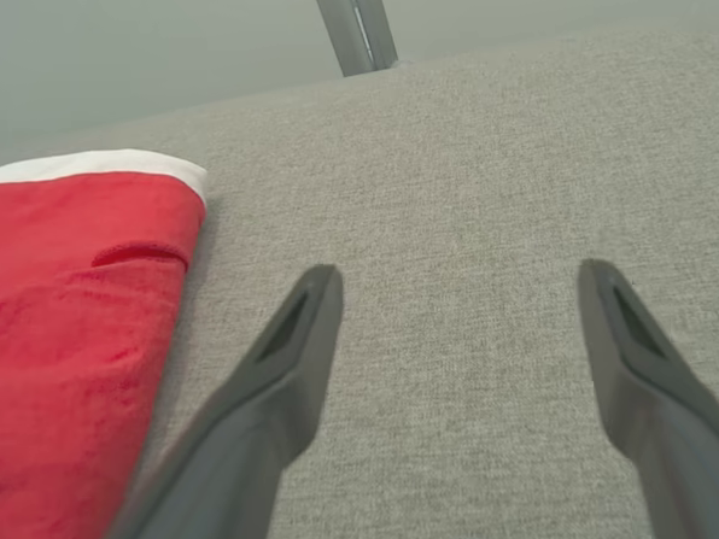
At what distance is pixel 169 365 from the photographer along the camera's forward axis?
0.761 feet

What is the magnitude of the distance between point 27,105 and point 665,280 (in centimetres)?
86.8

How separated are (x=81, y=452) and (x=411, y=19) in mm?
628

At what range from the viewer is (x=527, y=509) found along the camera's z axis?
0.156 meters

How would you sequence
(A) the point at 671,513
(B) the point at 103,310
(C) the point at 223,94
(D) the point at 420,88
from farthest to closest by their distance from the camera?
(C) the point at 223,94 → (D) the point at 420,88 → (B) the point at 103,310 → (A) the point at 671,513

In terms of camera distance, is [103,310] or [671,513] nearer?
[671,513]

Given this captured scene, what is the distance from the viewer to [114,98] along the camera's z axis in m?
0.803

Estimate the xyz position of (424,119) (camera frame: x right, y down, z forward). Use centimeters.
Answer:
(3.5, -8.1, 32.0)

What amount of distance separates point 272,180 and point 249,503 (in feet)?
0.828

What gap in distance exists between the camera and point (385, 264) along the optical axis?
9.33 inches

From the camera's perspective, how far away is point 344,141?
1.064 ft

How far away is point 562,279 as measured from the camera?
0.671ft

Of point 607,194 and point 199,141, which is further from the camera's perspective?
point 199,141

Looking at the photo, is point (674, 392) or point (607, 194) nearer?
point (674, 392)

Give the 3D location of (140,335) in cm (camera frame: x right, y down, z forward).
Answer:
(-7.3, 2.2, 21.4)

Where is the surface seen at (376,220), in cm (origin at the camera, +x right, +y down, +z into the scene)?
(0.8, -2.1, 25.9)

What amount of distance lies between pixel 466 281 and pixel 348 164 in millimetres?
112

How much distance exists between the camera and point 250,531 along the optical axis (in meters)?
0.073

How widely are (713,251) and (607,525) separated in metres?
0.104

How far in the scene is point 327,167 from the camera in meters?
0.306

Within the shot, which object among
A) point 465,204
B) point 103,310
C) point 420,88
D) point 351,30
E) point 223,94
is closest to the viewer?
point 103,310

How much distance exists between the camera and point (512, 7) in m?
0.652

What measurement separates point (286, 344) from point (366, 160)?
0.218m
